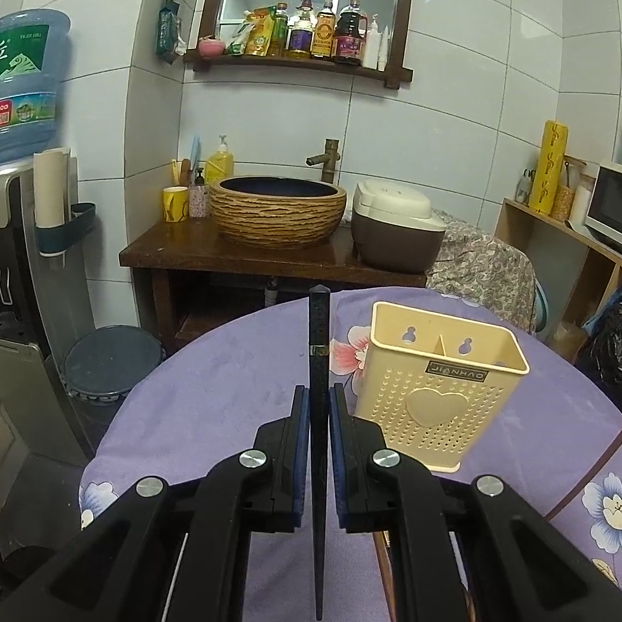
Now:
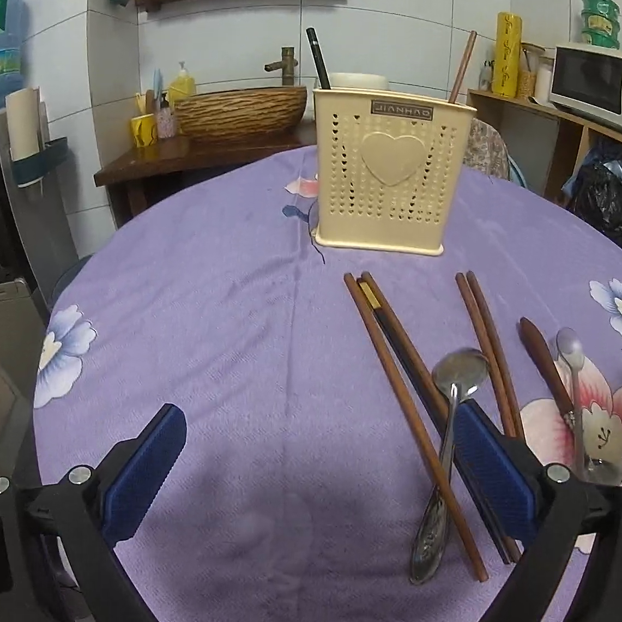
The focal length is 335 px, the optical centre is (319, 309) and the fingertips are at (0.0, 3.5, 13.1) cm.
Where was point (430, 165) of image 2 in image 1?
[468, 414]
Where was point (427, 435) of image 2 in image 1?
out of view
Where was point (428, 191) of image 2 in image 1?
[460, 431]
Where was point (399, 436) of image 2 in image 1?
out of view
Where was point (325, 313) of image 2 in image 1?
[347, 546]
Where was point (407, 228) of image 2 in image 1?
[431, 453]
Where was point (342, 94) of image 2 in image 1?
[401, 353]
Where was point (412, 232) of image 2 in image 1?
[435, 456]
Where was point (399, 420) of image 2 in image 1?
out of view
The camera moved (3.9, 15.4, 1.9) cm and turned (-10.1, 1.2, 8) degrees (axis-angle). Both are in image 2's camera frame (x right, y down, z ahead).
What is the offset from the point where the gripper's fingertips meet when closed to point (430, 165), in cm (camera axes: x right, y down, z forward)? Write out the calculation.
Match in image 1: (468, 414)
Lens distortion: too large to triangulate
Depth by eye ≈ 26.4 cm
Right of the camera ≈ 9.8 cm
Down from the camera ≈ -12.7 cm
From the fingertips = (right, down, depth) - fingertips = (9.8, -12.7, 26.4) - (0.0, 3.5, 13.1) = (9.8, -16.2, 13.3) cm
Between the fingers? no
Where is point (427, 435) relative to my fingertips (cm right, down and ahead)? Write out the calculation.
Match in image 1: out of view, so can't triangulate
Depth by eye ≈ 16.5 cm
Right of the camera ≈ 5.9 cm
Down from the camera ≈ 6.8 cm
From the fingertips = (right, down, depth) - fingertips = (5.9, 6.8, 16.5) - (0.0, 3.5, 13.1) = (5.9, 3.3, 3.4) cm
Between the fingers? no
